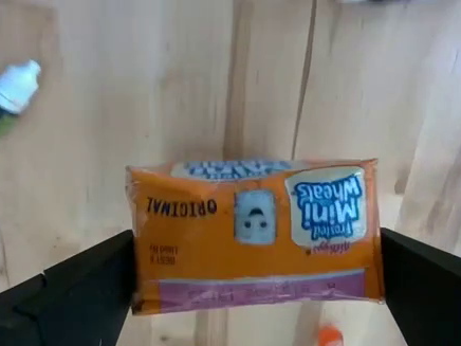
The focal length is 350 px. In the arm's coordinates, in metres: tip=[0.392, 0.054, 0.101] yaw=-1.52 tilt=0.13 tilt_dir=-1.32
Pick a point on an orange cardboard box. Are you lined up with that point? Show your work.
Orange cardboard box: at (255, 249)
Spot straight below the gripper: (265, 248)
Error right in the picture ≈ -0.007 m
Error up in the picture ≈ 0.008 m
Picture right, in the arm's axes = (cos(yaw), sin(yaw)) = (cos(-1.52), sin(-1.52)) = (0.051, -0.999)
Picture up, in the arm's axes = (-sin(yaw), cos(yaw)) = (0.999, 0.051)
Move = error right × picture right + error up × picture up = -0.007 × (0.051, -0.999) + 0.008 × (0.999, 0.051) = (0.008, 0.007) m
Target = tip + move = (0.392, 0.054) + (0.008, 0.007) = (0.400, 0.061) m
Distance to move = √(0.008² + 0.007²) = 0.011 m
Lined up (within 0.02 m)? 0.011 < 0.02, so yes
